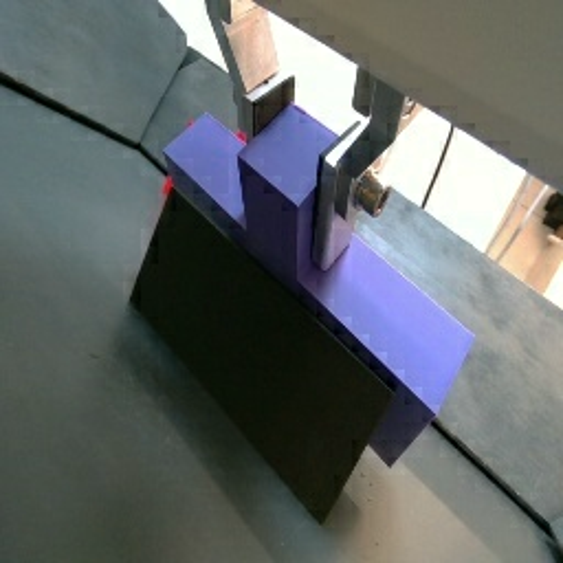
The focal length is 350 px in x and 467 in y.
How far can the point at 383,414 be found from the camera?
0.13 meters

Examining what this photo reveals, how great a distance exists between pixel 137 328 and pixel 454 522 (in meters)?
0.20

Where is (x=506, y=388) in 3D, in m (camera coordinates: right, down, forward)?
(0.234, 0.079, 0.344)

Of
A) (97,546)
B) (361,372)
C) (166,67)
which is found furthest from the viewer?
(166,67)

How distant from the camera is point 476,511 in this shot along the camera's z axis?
0.23m

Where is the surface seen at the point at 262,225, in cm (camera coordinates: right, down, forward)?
(-0.5, -1.7, 13.6)

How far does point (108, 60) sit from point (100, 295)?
0.37 m

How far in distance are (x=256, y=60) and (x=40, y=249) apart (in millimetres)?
118

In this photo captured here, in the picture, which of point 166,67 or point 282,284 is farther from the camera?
point 166,67

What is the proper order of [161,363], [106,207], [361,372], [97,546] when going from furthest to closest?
1. [106,207]
2. [161,363]
3. [361,372]
4. [97,546]

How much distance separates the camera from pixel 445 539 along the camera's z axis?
18.0 centimetres

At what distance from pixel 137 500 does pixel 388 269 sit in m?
0.11

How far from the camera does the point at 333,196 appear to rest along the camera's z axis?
11.5cm

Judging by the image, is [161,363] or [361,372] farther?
[161,363]

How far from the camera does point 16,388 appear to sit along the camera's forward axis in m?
0.10

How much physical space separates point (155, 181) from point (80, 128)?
0.293 ft

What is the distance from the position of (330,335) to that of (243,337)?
38 mm

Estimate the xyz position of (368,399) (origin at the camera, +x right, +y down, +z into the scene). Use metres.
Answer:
(0.034, 0.032, 0.127)

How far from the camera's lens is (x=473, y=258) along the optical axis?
42.0 cm

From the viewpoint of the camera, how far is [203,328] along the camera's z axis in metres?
0.15

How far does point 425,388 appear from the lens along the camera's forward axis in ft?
0.41

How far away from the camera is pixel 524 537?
9.83 inches

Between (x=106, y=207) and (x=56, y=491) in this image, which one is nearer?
(x=56, y=491)
